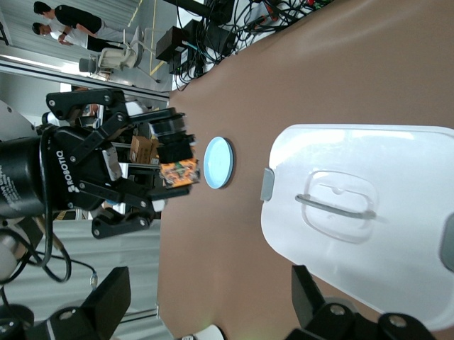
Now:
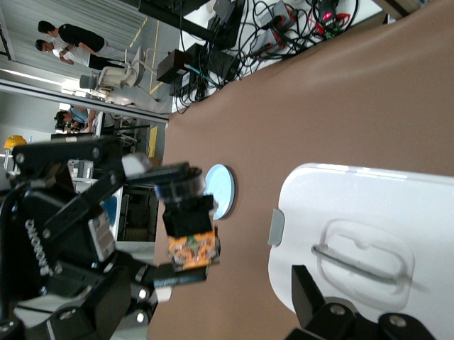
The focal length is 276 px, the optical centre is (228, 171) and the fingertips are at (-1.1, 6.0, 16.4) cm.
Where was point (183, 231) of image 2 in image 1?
[172, 158]
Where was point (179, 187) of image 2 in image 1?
[168, 124]
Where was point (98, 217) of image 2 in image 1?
[109, 149]
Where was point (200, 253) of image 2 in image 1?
[185, 175]
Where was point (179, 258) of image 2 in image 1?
[169, 178]
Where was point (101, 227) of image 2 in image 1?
[111, 157]
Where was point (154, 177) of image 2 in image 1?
[149, 115]
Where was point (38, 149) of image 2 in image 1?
[64, 96]
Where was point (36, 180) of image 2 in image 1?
[63, 120]
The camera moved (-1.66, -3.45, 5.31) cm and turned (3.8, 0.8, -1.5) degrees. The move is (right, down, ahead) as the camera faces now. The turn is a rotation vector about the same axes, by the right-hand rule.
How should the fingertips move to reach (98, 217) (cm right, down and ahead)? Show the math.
Same point in image 1: (109, 149)
Lens distortion: small
Without the rotation = (109, 149) rotated by (-3.8, -0.8, 1.5) degrees = (105, 164)
Shift in y = 164 - 217 = -53 px
Pixels from centre = 164 - 171 = -7 px
Depth = (focal length * move down - pixels from centre * move ahead) / shift = (276 * (-3.45) - (-7) * 5.31) / (-53) = (-952.2 - (-37.17)) / (-53) = -915.03 / (-53) = 17.3 cm
Right of the camera ~ -8.3 cm
Down from the camera ~ 3.0 cm
From the fingertips = (right, down, depth) - fingertips = (-8.3, 3.0, 17.3) - (-1.1, 6.0, 16.4) = (-7.2, -3.0, 0.9) cm
Between the fingers? no
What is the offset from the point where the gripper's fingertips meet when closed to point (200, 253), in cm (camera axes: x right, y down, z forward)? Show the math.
Same point in image 1: (185, 175)
Lens distortion: small
Without the rotation = (185, 175) rotated by (-3.8, -0.8, 1.5) degrees = (181, 192)
Shift in y = 192 - 253 = -61 px
Pixels from centre = 192 - 171 = 21 px
Depth = (focal length * move down - pixels from centre * move ahead) / shift = (276 * (-3.45) - 21 * 5.31) / (-61) = (-952.2 - 111.51) / (-61) = -1063.71 / (-61) = 17.4 cm
Right of the camera = (x - centre x) * depth / focal length = (200 - 228) * 17.4 / 276 = -1.8 cm
Down from the camera = (y - centre y) * depth / focal length = (253 - 171) * 17.4 / 276 = 5.2 cm
From the fingertips = (right, down, depth) - fingertips = (-1.8, 5.2, 17.4) - (-1.1, 6.0, 16.4) = (-0.7, -0.8, 1.0) cm
Between the fingers? maybe
